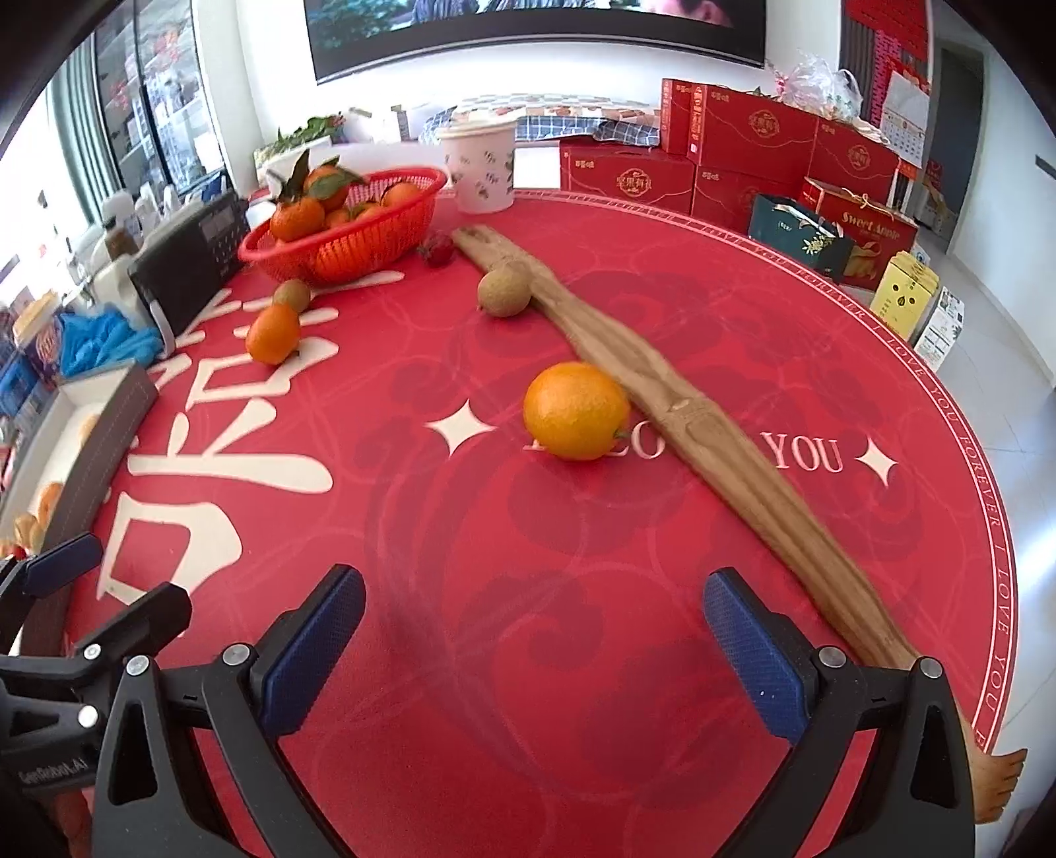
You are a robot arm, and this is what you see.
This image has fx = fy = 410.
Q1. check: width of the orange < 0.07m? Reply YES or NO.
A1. YES

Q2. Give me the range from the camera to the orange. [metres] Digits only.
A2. 0.130

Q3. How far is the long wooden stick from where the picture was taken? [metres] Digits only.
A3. 0.155

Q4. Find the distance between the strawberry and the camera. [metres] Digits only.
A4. 0.243

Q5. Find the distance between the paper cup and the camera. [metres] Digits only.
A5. 0.277

